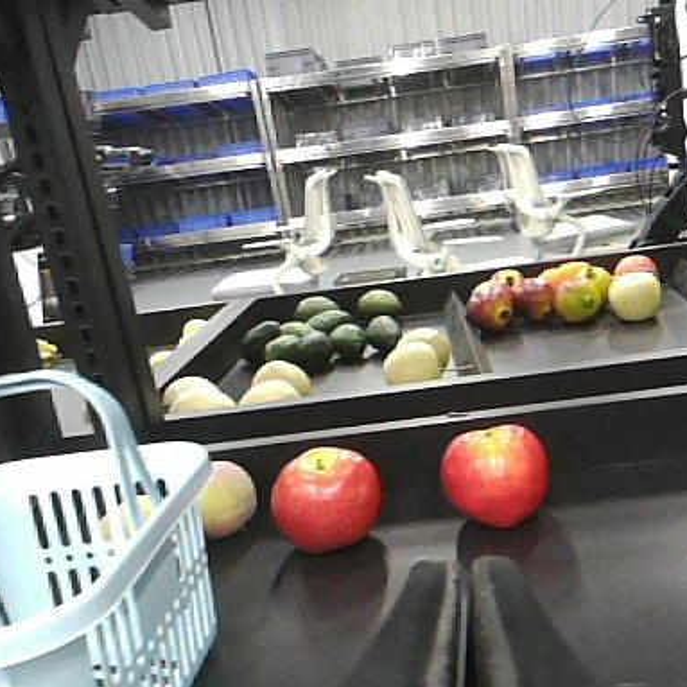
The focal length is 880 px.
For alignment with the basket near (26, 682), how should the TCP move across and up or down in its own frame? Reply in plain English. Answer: The in-plane displacement from the gripper axis to the basket near (26, 682) amounts to 21.5 cm to the left and 21.8 cm down.
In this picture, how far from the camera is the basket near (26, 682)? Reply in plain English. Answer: From the lens, the basket near (26, 682) is about 44.7 cm away.
